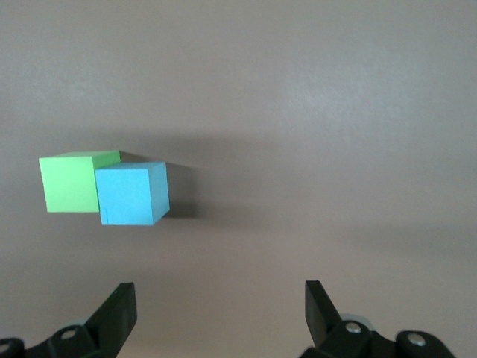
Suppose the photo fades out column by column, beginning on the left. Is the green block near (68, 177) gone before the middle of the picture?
Yes

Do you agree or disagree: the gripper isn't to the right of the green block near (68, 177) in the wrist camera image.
Disagree

